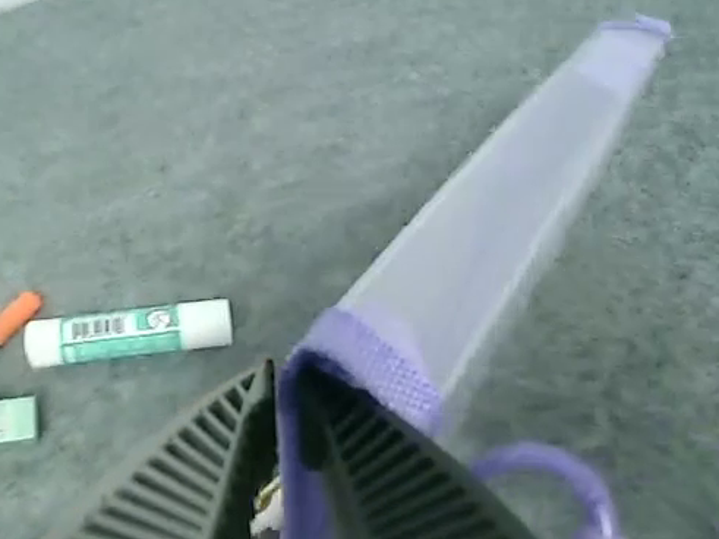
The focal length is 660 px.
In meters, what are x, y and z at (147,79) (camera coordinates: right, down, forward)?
(-0.095, -0.085, 0.293)

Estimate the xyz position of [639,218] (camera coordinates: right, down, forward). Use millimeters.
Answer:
(125, -23, 309)

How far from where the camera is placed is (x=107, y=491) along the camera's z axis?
92mm

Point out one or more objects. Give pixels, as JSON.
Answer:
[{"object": "glue stick", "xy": [128, 333]}]

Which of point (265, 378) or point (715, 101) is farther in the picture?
point (715, 101)

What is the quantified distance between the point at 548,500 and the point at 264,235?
0.15 metres

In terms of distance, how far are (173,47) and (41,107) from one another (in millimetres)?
65

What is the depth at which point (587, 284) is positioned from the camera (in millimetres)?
291

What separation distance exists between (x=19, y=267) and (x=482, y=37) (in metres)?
0.24

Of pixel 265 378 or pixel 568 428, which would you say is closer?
pixel 265 378

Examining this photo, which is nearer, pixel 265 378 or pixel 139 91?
pixel 265 378

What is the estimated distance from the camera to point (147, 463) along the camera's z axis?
98 mm

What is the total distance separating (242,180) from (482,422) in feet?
0.46

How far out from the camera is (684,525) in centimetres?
26.3

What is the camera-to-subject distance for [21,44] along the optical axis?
0.965 ft

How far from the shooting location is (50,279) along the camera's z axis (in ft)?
0.82

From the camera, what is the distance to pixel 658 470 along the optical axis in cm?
26.9

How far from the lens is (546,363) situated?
0.902 ft
